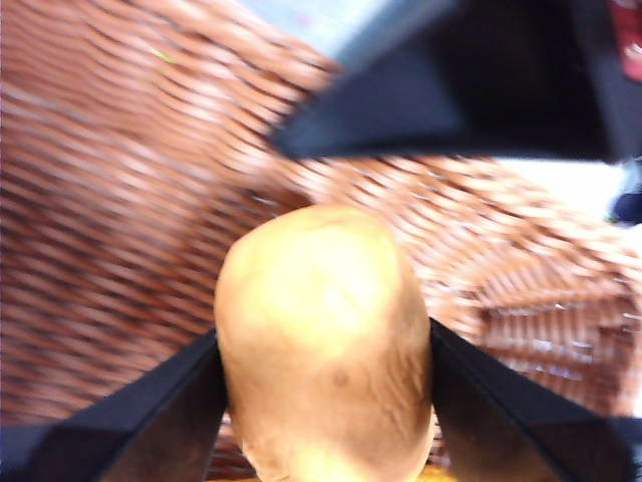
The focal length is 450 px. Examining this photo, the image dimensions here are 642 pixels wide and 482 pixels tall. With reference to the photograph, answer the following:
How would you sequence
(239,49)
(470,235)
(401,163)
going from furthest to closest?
(470,235), (401,163), (239,49)

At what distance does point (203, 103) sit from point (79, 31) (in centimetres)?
4.8

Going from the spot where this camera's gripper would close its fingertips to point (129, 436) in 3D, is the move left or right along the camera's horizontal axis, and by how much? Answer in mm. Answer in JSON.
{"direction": "left", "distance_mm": 32}

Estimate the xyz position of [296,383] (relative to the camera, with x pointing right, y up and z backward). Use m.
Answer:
(-0.007, -0.030, -0.097)

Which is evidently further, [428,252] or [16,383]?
[428,252]

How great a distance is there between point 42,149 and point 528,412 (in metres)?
0.19

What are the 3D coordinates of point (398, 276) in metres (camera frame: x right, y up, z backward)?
(0.016, -0.008, -0.105)

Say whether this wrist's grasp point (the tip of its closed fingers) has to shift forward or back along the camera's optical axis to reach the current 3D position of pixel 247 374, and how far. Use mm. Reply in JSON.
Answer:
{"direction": "back", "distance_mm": 32}

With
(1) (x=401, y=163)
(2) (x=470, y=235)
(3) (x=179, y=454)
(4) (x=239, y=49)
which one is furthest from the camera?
(2) (x=470, y=235)

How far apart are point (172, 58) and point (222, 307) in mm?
112

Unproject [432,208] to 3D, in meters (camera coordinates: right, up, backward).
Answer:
(0.050, 0.016, -0.216)

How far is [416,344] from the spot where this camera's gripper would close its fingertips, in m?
0.03

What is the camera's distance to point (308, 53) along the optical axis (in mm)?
170

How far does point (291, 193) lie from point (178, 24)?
0.08 m

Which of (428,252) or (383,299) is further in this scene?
(428,252)

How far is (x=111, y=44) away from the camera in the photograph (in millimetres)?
167

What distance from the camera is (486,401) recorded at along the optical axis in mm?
89

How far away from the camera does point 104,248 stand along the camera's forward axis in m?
0.18

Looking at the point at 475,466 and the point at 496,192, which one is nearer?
the point at 475,466

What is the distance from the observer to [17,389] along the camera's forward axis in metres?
0.17

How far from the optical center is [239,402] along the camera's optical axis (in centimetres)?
10.6

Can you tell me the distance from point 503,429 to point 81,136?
18.1 cm

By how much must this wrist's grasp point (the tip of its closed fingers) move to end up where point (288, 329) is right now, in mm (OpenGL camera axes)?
(-8, 8, 37)

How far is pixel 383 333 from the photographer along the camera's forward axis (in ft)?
0.32

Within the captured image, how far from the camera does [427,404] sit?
110mm

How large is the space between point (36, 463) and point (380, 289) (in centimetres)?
6.7

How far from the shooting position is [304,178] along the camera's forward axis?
203 millimetres
